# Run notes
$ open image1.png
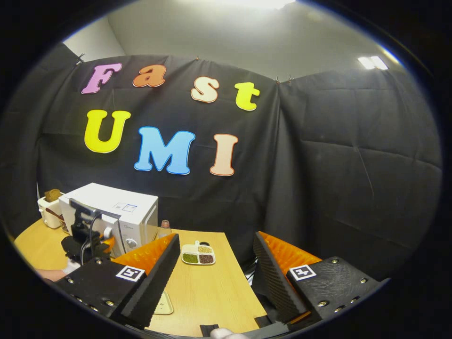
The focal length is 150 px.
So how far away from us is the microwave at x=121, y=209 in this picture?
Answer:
0.456 m
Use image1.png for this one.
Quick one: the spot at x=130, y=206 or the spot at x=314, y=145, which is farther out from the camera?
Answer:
the spot at x=314, y=145
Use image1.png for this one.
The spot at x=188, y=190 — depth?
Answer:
0.894 m
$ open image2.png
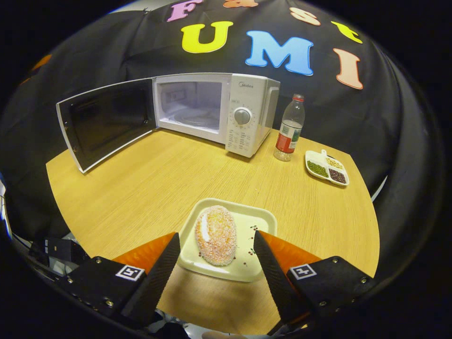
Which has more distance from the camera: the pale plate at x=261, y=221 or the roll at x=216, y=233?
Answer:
the pale plate
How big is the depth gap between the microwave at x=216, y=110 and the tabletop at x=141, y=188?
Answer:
0.223 m
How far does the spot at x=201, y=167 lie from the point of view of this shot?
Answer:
0.382 m
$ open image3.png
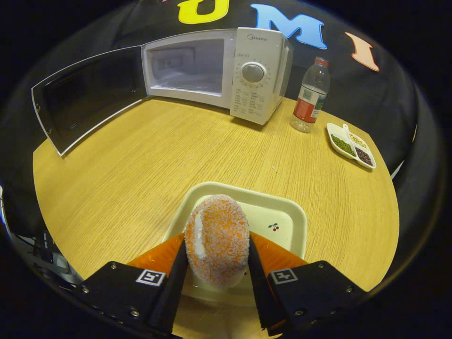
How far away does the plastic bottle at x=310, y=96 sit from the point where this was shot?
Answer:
0.252 m
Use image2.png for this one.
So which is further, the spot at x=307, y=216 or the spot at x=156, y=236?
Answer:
the spot at x=307, y=216
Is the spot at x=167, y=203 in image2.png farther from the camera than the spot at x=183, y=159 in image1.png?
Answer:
no
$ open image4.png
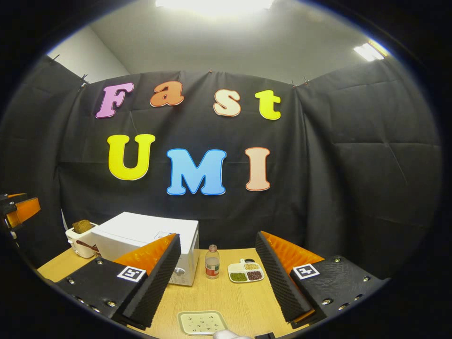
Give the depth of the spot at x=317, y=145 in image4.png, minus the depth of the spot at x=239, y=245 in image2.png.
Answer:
0.570 m
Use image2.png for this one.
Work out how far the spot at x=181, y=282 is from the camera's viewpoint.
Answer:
0.153 m
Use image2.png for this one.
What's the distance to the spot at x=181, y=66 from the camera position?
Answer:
0.654 m
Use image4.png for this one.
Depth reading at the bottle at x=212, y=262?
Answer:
0.475 m
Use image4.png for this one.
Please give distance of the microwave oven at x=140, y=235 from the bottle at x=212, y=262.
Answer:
0.295 m
